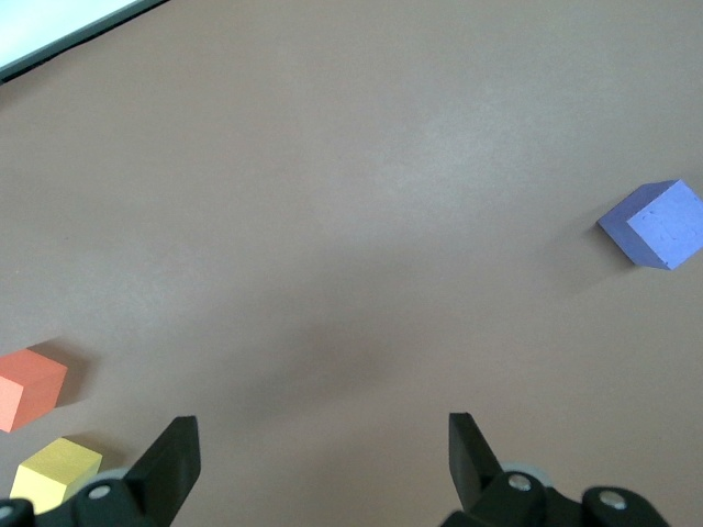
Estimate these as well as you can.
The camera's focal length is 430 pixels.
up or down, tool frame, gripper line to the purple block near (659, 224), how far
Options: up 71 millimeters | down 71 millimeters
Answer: up 71 millimeters
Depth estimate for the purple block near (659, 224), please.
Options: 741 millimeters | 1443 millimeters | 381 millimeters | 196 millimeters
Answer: 381 millimeters
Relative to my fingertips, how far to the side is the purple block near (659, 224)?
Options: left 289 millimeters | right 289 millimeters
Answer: right 289 millimeters
